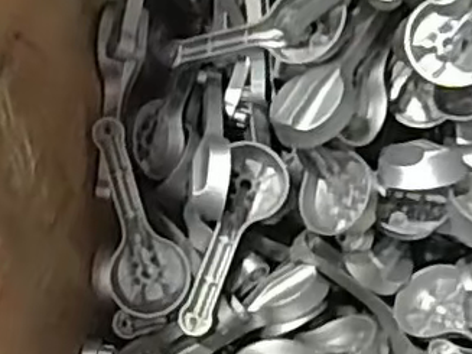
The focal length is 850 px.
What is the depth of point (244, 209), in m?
0.57
